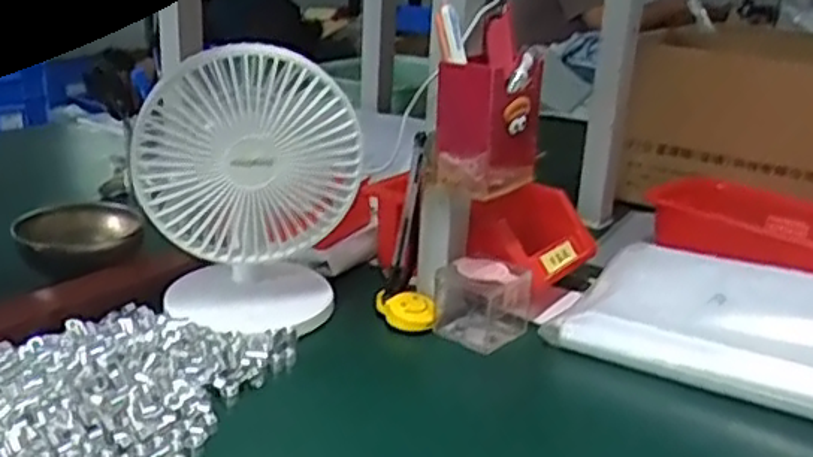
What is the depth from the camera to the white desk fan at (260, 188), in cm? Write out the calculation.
Edges: (245, 43), (245, 331)
Real span across the view ≈ 22.7 cm
Span in the image = 331 - 43 = 288 px
Focal length ≈ 860 px
Distance = focal length · real span / span in the image = 860 · 22.7 / 288 = 67.8 cm
